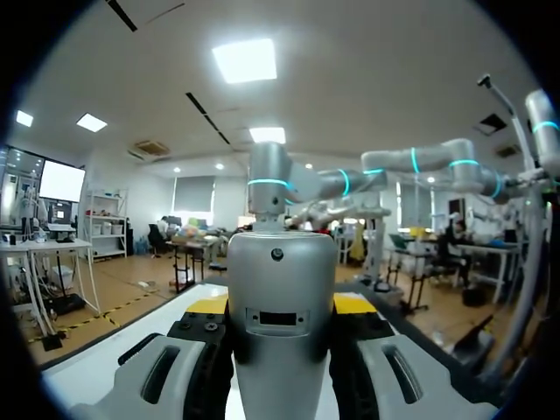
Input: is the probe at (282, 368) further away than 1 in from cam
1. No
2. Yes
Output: 2. Yes
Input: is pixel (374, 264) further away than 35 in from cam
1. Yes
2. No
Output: 1. Yes
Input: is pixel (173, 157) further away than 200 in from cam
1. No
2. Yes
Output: 1. No
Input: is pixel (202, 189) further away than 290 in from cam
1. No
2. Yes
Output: 1. No
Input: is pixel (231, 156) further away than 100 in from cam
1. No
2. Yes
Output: 2. Yes
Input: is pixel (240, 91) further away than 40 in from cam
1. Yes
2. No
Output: 1. Yes
